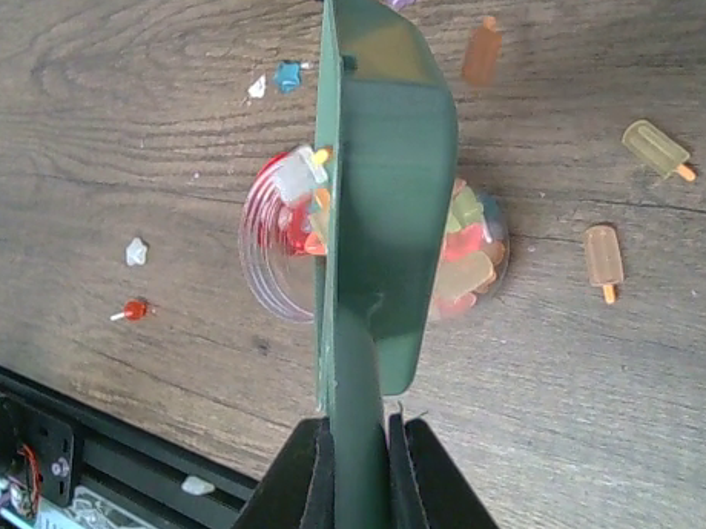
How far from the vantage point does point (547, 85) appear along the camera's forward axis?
0.963ft

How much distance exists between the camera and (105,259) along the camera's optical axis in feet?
1.599

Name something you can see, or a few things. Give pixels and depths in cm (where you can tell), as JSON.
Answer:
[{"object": "green scoop", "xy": [387, 177], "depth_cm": 10.5}, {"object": "clear jar", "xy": [479, 252]}, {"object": "white star", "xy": [137, 249], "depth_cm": 46.0}]

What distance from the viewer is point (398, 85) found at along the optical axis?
0.105 meters

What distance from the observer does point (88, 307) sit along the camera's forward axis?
500 millimetres

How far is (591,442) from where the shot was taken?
11.15 inches

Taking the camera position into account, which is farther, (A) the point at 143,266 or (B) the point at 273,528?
(A) the point at 143,266

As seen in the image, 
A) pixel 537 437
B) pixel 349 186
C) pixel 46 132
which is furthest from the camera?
pixel 46 132

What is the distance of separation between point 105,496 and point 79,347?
0.400 ft

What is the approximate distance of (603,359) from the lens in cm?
28.0

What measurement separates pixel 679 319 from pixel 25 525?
22.16 inches

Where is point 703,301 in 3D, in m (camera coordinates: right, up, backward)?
(0.151, -0.016, -0.257)

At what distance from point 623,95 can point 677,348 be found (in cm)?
11.7

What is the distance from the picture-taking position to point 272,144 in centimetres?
39.1

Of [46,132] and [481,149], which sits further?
[46,132]

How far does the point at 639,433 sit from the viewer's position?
272mm

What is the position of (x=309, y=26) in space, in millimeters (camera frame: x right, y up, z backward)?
(-28, 152, -375)

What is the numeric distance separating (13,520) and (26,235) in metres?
0.264
